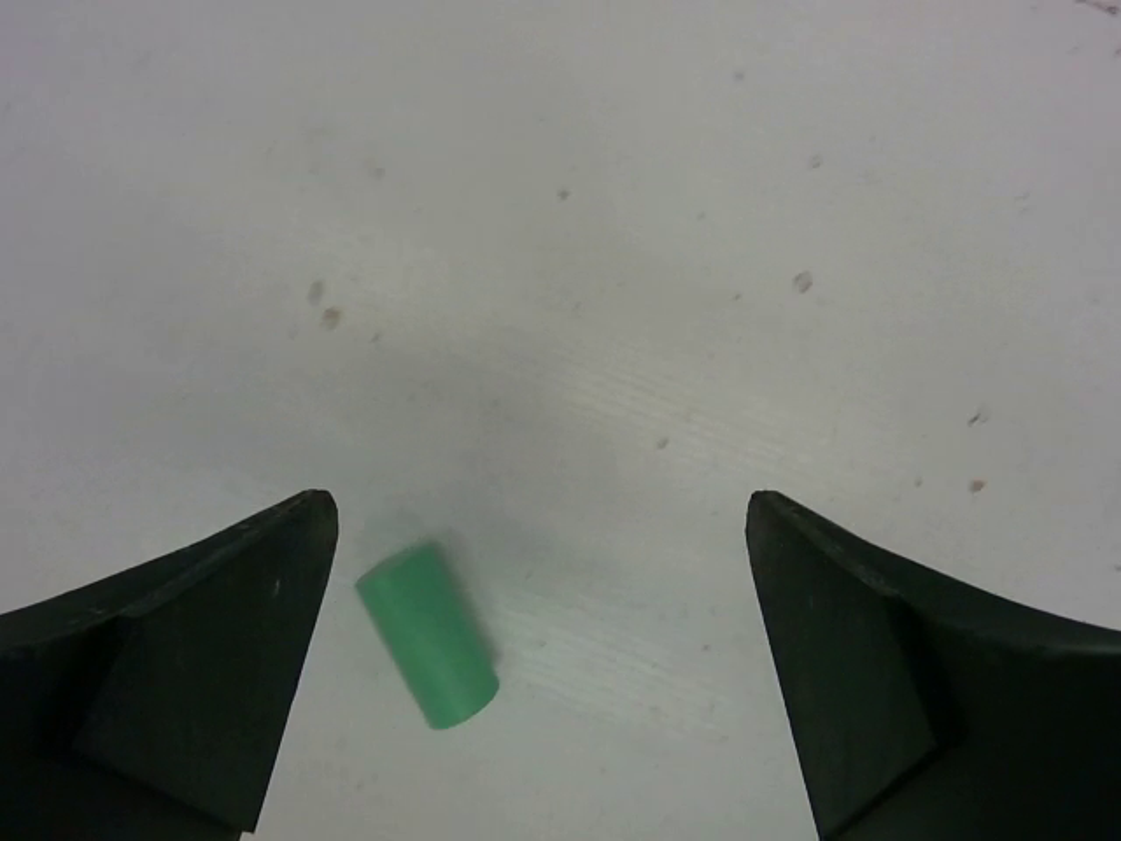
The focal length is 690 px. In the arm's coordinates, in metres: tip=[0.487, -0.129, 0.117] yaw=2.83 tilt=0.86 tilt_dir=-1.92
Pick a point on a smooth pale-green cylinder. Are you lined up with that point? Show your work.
Smooth pale-green cylinder: pixel (417, 612)
Where the gripper would land if lowered vertically: (534, 494)
Offset right in the image ≈ -0.043 m
Offset up in the image ≈ -0.042 m
Image right, in the arm's axes = (cos(yaw), sin(yaw)) = (cos(2.83), sin(2.83)) = (-0.952, 0.307)
Image up, in the arm's axes = (-sin(yaw), cos(yaw)) = (-0.307, -0.952)
Move = offset right × image right + offset up × image up = -0.043 × (-0.952, 0.307) + (-0.042) × (-0.307, -0.952) = (0.054, 0.027) m
Goal = tip + move = (0.487, -0.129) + (0.054, 0.027) = (0.541, -0.102) m
Length of the move = √(0.054² + 0.027²) = 0.060 m
Lined up (within 0.02 m)? 0.060 ≥ 0.02, so no
